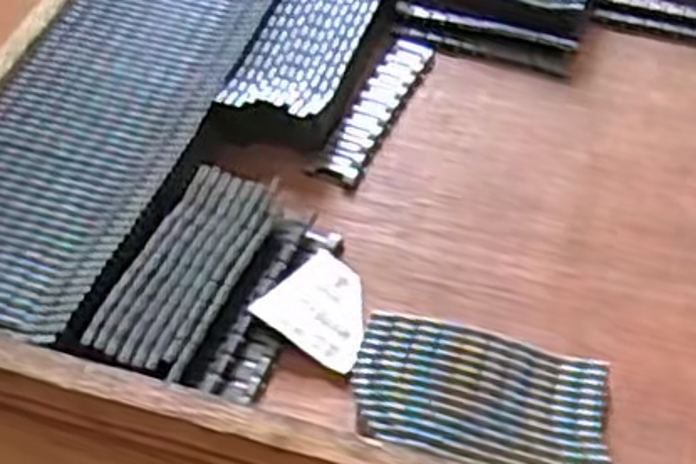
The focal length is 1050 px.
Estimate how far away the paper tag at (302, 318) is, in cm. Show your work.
Edge pixels: (254, 300), (352, 370)
Real span ≈ 4.2 cm
Span in the image = √((352 - 254)² + (370 - 300)²) = 120 px
Distance from the camera = focal length · real span / span in the image = 1050 · 4.2 / 120 = 36.8 cm
